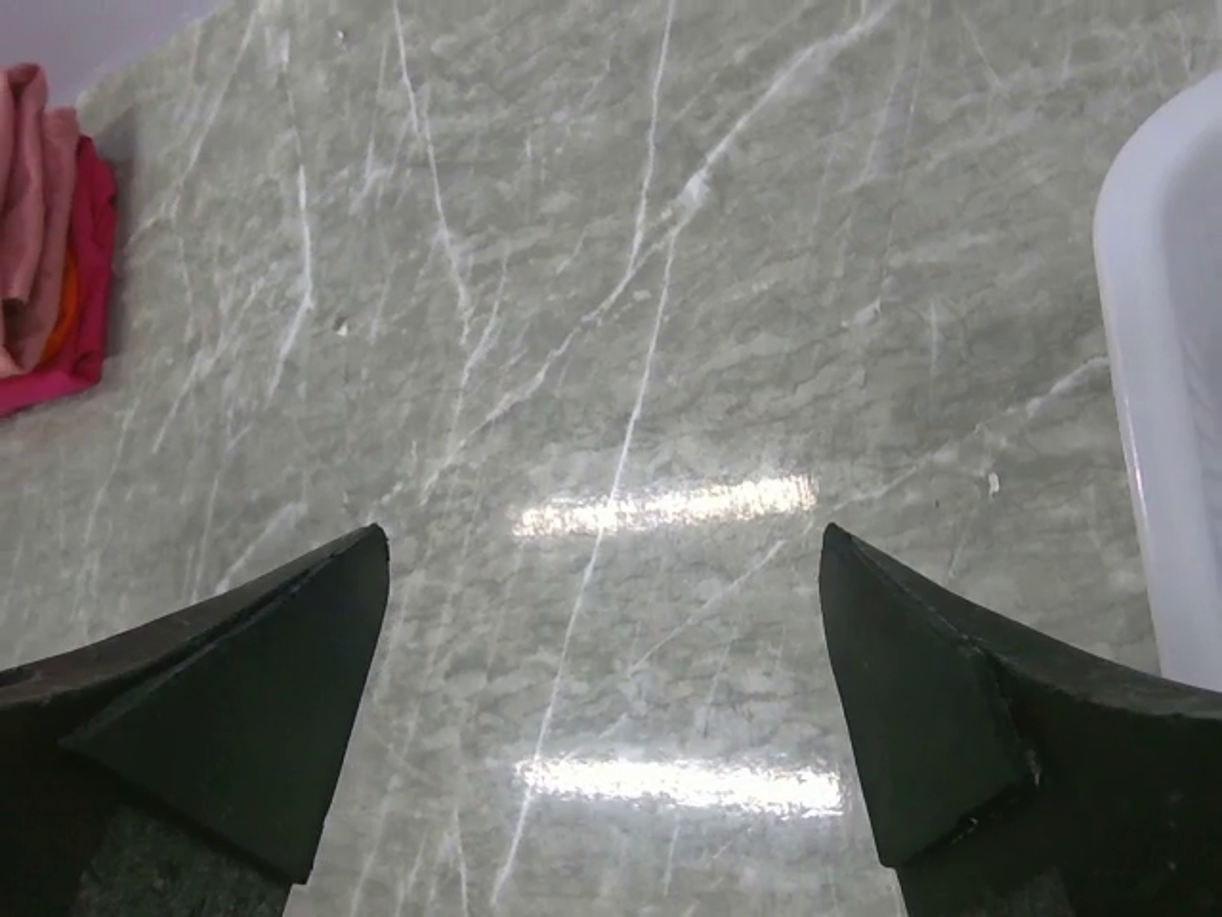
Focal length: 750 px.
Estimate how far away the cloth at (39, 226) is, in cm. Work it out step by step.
Real size ≈ 21.9 cm
Endpoints: (39, 67), (39, 356)
Size in the image = 356 - 67 = 289 px
Distance from the camera = focal length × real size / size in the image = 750 × 21.9 / 289 = 56.8 cm
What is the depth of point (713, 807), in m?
0.313
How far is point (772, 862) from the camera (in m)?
0.299
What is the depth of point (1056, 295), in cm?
27.6
